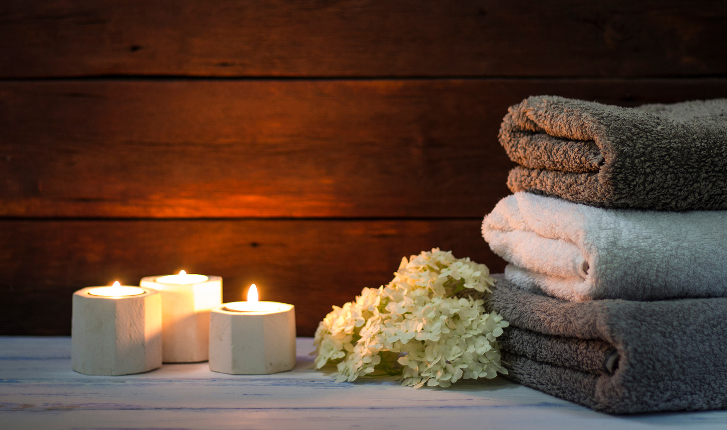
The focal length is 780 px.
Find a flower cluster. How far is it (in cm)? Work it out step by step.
Location: (416, 326)
Opposite edges: (316, 346), (498, 314)
Apparent size = √((498 − 316)² + (346 − 314)²) = 185 px
Real size ≈ 12.0 cm
Depth = focal length × real size / apparent size = 780 × 12.0 / 185 = 50.6 cm
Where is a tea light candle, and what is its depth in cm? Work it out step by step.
Location: (115, 330)
Opposite edges: (70, 356), (160, 305)
Apparent size = √((160 − 70)² + (356 − 305)²) = 103 px
Real size ≈ 6.9 cm
Depth = focal length × real size / apparent size = 780 × 6.9 / 103 = 52.3 cm
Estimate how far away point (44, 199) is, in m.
0.642
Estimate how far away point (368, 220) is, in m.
0.644
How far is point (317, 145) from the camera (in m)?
0.638
